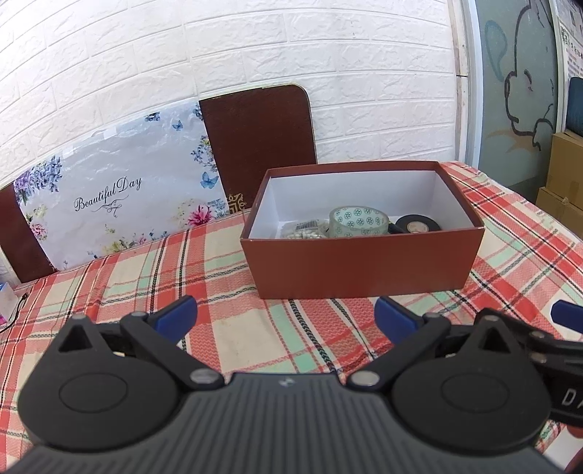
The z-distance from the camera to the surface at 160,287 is 39.0cm.
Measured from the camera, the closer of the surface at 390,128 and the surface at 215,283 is the surface at 215,283.
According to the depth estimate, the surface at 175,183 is 49.3cm from the camera.
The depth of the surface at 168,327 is 10.3cm.
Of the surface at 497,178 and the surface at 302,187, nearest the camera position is the surface at 302,187.
